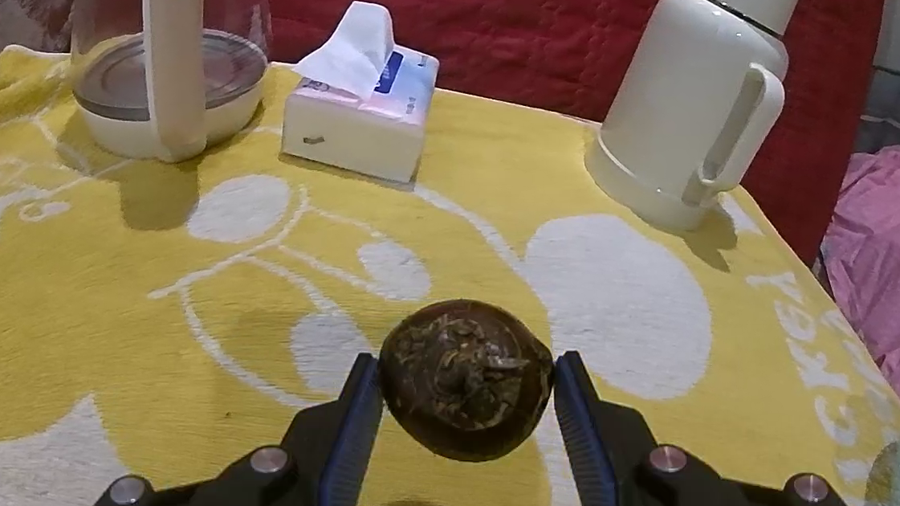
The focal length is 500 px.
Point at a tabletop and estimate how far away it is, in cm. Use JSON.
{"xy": [71, 288], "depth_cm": 18.1}
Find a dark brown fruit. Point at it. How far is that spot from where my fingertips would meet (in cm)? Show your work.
Where the fingertips would meet: at (467, 367), depth ≈ 13.1 cm
Dark brown fruit: at (466, 378), depth ≈ 10.9 cm
Ahead = object depth − fingertip depth = 10.9 − 13.1 = -2.2 cm
Right of the fingertips ≈ 0.0 cm
Down from the fingertips ≈ -0.3 cm
Total distance = √(ahead² + right² + down²) = √((-2.2)² + 0.0² + (-0.3)²) = 2.2 cm
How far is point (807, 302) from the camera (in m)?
0.36
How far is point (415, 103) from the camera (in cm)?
32.1
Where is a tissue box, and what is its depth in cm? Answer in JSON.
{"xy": [361, 118], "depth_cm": 29.9}
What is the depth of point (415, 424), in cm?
10.9
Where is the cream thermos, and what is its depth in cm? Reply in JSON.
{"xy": [701, 85], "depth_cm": 32.3}
